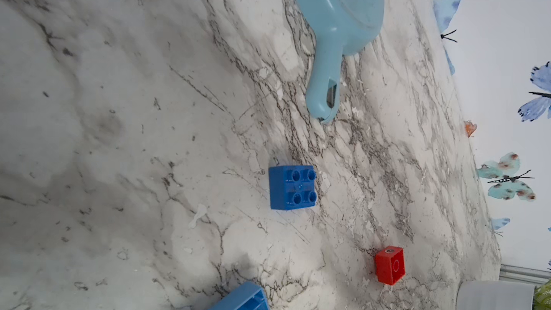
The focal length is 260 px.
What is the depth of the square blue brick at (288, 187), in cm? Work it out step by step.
Real size ≈ 3.6 cm
Edges: (269, 188), (314, 186)
Size in the image = √((314 - 269)² + (188 - 186)²) = 45 px
Distance from the camera = focal length · real size / size in the image = 260 · 3.6 / 45 = 20.8 cm
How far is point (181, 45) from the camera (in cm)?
16.0
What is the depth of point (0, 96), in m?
0.110
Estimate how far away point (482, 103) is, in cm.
50.5
